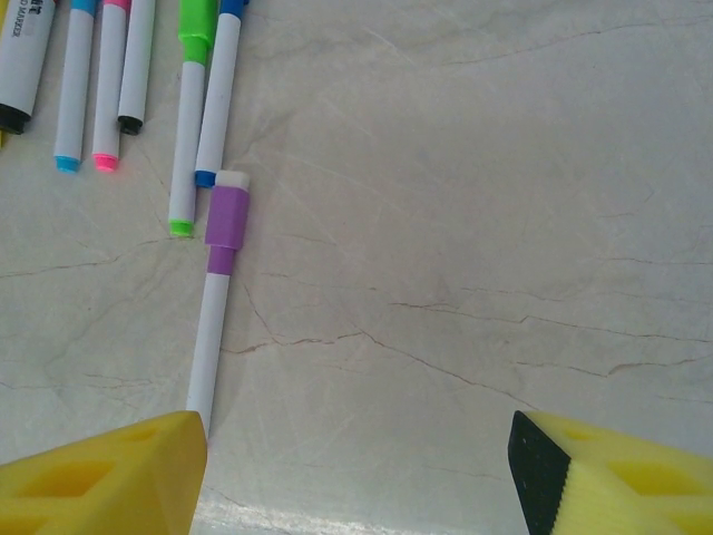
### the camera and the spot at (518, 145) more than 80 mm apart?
yes

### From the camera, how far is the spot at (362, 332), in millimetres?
approximately 170 mm

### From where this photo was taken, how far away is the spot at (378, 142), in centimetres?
approximately 17.6 cm

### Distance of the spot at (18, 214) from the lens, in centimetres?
approximately 19.9 cm

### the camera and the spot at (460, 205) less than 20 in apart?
yes

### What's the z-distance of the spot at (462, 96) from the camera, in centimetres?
approximately 17.2 cm

